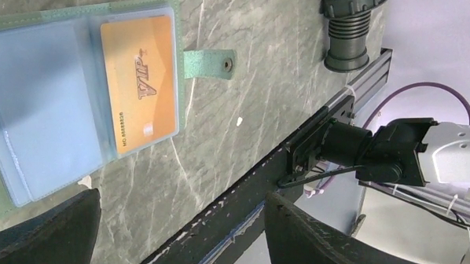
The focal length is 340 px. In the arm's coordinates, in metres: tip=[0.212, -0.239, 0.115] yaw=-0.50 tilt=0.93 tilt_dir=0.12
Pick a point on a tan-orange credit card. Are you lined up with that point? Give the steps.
Tan-orange credit card: pixel (138, 53)
Where the gripper would land if lowered vertically: (72, 144)
Error right in the picture ≈ 0.050 m
Error up in the picture ≈ 0.050 m
Picture right, in the arm's axes = (cos(yaw), sin(yaw)) = (cos(-0.50), sin(-0.50)) = (0.878, -0.479)
Picture up, in the arm's axes = (-sin(yaw), cos(yaw)) = (0.479, 0.878)
Move = error right * picture right + error up * picture up = 0.050 * (0.878, -0.479) + 0.050 * (0.479, 0.878) = (0.068, 0.020) m
Goal = tip + move = (0.212, -0.239) + (0.068, 0.020) = (0.280, -0.219) m
Distance to move = sqrt(0.068^2 + 0.020^2) = 0.071 m
Lined up (within 0.02 m)? 0.071 >= 0.02, so no
